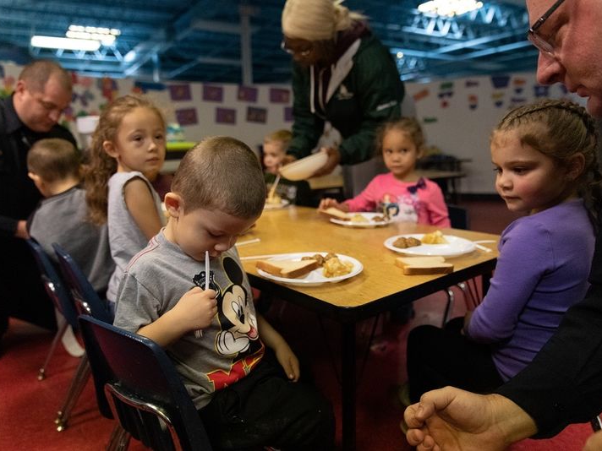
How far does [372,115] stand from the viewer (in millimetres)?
2579

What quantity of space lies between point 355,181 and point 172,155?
2.08 m

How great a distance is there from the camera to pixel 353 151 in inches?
98.6

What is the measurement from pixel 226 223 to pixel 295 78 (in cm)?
205

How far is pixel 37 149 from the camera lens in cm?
220

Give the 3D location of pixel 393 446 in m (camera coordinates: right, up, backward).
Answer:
(0.33, -0.79, -1.65)

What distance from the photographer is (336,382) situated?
209 centimetres

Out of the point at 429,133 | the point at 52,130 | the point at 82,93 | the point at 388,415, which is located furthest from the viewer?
the point at 429,133

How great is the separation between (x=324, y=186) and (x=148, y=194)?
2.42 m

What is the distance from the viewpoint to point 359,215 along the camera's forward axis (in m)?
2.11

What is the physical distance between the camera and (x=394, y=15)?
28.8ft

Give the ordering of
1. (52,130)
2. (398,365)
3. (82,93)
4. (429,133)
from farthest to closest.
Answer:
(429,133) → (82,93) → (52,130) → (398,365)

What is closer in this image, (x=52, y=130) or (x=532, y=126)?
(x=532, y=126)

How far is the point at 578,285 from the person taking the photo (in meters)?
1.14

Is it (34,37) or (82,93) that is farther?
(34,37)

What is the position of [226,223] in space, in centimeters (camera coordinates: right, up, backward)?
(-17, 0, -105)

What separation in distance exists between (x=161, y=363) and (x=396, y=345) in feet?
6.06

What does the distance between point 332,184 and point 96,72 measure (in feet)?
41.6

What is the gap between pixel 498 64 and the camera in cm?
1476

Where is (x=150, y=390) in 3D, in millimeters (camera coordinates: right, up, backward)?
(-309, -340, -948)

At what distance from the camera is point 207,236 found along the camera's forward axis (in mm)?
1079

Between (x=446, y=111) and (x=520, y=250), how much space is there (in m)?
7.55

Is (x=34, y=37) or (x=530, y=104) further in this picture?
(x=34, y=37)
